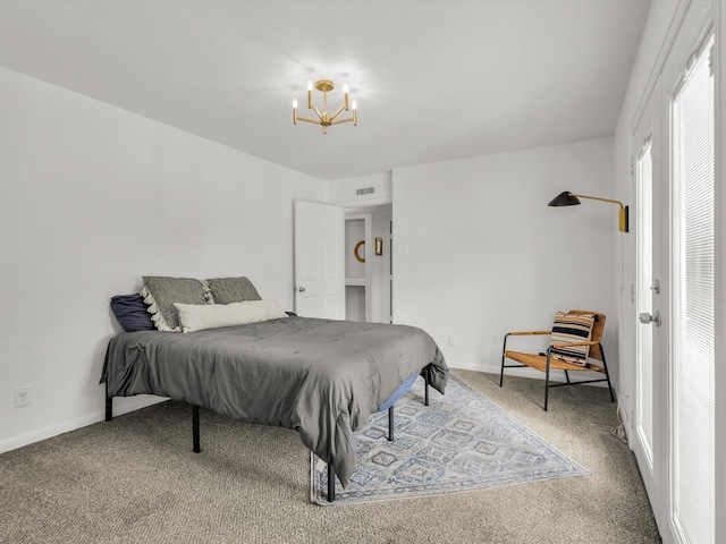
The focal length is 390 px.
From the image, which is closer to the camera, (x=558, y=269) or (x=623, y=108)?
(x=623, y=108)

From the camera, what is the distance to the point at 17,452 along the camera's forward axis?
244 cm

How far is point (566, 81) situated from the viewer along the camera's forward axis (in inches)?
105

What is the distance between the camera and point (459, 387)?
12.2ft

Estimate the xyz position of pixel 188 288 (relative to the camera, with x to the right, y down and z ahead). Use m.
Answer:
(-1.50, 0.14, 3.36)

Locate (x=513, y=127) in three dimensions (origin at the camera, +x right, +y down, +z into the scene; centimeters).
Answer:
(135, -130, 351)

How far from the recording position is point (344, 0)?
1.87m

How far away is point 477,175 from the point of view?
4.38 metres

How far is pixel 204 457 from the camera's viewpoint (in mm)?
2369

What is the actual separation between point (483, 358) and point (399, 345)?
2112mm

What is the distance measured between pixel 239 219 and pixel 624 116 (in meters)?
3.57

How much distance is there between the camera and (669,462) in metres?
1.54

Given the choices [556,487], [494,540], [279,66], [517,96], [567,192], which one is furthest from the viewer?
[567,192]

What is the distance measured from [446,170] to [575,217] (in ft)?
4.82

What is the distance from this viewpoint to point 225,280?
3.77 meters

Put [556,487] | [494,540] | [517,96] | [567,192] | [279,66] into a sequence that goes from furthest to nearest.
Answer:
1. [567,192]
2. [517,96]
3. [279,66]
4. [556,487]
5. [494,540]

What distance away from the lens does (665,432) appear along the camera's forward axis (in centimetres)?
159

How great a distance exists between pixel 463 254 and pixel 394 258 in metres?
0.87

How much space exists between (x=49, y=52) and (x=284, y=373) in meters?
2.36

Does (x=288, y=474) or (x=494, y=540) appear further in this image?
(x=288, y=474)

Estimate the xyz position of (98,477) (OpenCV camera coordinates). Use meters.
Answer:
(-1.44, 1.12, 2.13)

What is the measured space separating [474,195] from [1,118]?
4028 millimetres

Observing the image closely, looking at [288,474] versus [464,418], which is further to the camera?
[464,418]
